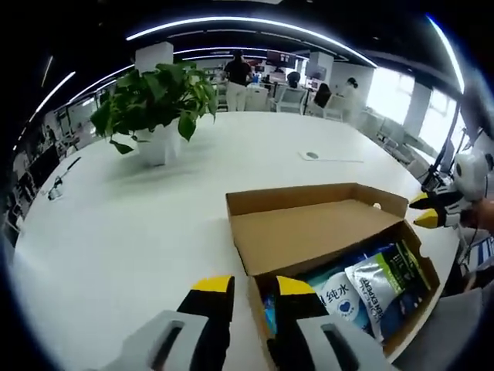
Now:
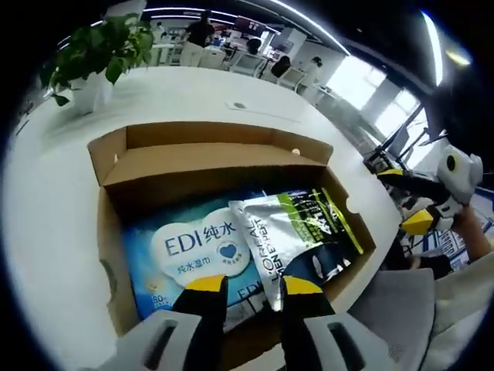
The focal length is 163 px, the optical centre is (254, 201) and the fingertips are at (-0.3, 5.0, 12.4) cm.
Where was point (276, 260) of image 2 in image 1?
[378, 308]
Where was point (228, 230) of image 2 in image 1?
[343, 291]
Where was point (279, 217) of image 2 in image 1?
[378, 274]
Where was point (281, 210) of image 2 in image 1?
[378, 268]
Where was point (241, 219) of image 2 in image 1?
[354, 282]
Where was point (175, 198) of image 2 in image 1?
[303, 270]
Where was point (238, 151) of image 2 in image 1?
[335, 215]
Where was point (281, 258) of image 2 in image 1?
[381, 306]
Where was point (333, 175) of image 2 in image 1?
[410, 227]
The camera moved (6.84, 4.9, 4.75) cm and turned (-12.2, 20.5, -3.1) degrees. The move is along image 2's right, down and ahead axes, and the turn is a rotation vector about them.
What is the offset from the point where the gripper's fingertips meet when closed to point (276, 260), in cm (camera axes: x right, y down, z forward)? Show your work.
Same point in image 1: (378, 308)
Lens distortion: too large to triangulate
Estimated depth ≈ 14.4 cm
Right of the camera ≈ 2.1 cm
Down from the camera ≈ 5.5 cm
Offset = (right, down, depth) − fingertips = (2.1, 5.5, 14.4) − (-0.3, 5.0, 12.4) = (2.4, 0.5, 2.0) cm
Between the fingers? no
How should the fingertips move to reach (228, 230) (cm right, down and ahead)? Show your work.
Same point in image 1: (343, 291)
Lens distortion: too large to triangulate
Estimated depth ≈ 16.5 cm
Right of the camera = (x − centre x) × depth / focal length = (228 − 254) × 16.5 / 163 = -2.6 cm
Down from the camera = (y − centre y) × depth / focal length = (230 − 201) × 16.5 / 163 = 2.9 cm
Offset = (right, down, depth) − fingertips = (-2.6, 2.9, 16.5) − (-0.3, 5.0, 12.4) = (-2.3, -2.1, 4.1) cm
Between the fingers? no
